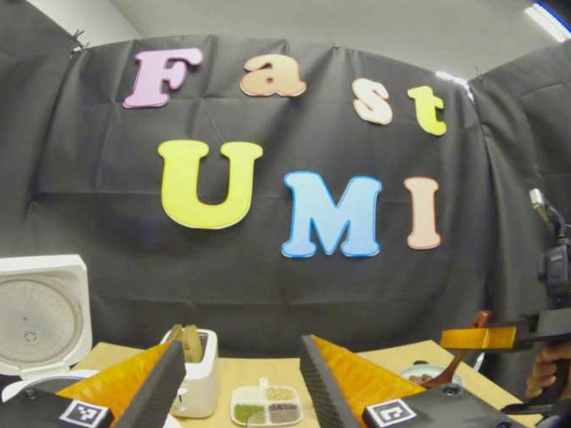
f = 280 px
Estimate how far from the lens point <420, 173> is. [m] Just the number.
1.041

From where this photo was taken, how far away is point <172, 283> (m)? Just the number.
0.843

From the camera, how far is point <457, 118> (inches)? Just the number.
42.2

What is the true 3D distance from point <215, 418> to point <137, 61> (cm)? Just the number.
141.8

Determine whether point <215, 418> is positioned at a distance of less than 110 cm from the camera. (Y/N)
Y.

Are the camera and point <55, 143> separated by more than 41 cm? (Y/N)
Y.

